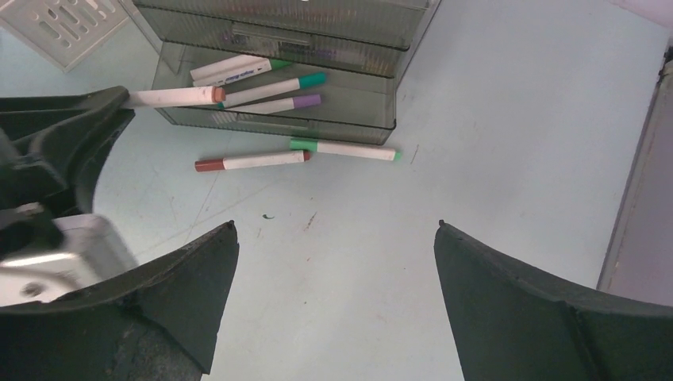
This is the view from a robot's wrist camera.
Query: How far away does the green-capped marker near 345,148 sit from the point where this was shot?
Result: I'd estimate 14.8 inches.
Query: Depth to the brown-ended marker near 252,161, please.
Result: The brown-ended marker near 252,161 sits about 14.6 inches away.
Query: Verify: the spot at 519,88 has smaller depth from the camera than the spot at 215,308. (Y/N)
Result: N
